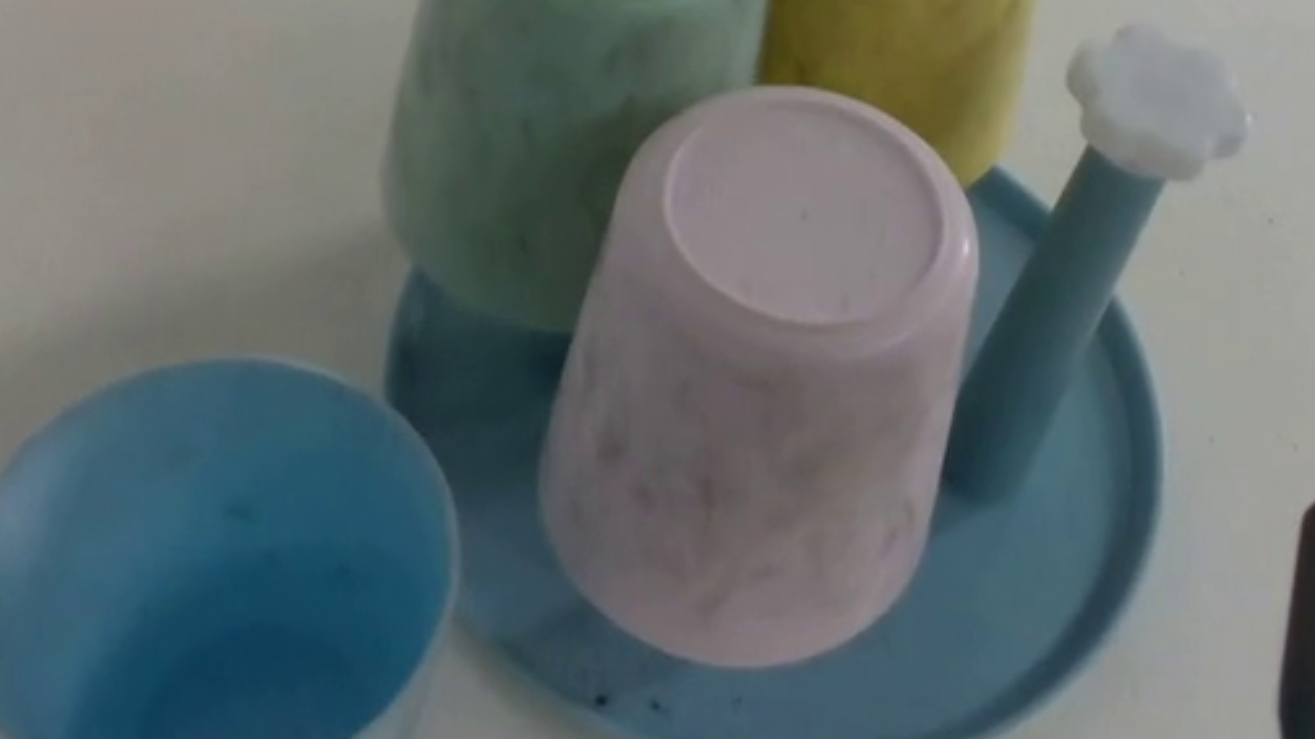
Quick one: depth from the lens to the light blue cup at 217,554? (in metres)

Its depth is about 0.326 metres.

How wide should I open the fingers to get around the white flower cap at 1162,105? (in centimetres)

3.1 centimetres, roughly.

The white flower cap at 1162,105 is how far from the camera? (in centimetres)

Estimated at 30.0 centimetres.

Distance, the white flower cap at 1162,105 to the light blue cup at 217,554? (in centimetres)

The distance is about 21.1 centimetres.

